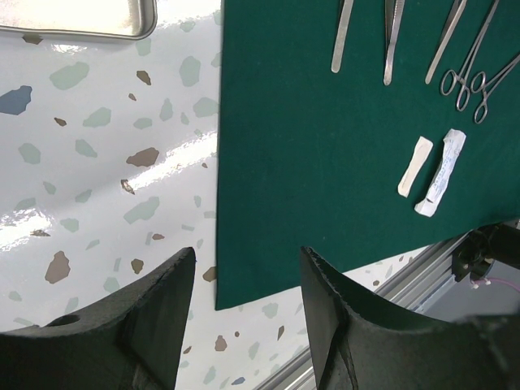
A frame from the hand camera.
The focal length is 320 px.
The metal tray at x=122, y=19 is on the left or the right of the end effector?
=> left
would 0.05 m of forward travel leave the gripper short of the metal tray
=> Yes.
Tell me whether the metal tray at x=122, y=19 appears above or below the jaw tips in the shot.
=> Above.
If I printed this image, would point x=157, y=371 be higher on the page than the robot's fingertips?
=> No.
